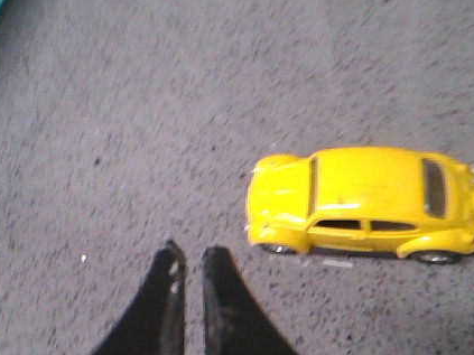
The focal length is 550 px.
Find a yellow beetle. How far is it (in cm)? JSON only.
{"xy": [421, 206], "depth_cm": 22.2}
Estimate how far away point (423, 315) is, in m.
0.233
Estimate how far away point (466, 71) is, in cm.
28.4
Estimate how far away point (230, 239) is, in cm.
28.4
